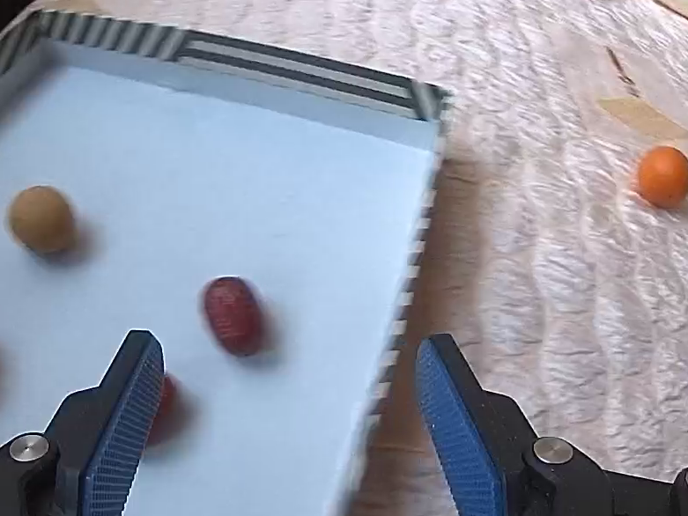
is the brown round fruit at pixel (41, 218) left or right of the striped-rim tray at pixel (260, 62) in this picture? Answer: left
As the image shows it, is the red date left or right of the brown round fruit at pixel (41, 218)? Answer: right
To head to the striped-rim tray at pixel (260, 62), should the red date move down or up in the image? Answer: up
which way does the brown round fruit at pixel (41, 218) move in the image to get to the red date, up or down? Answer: down
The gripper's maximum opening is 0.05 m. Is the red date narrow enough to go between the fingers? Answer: Yes
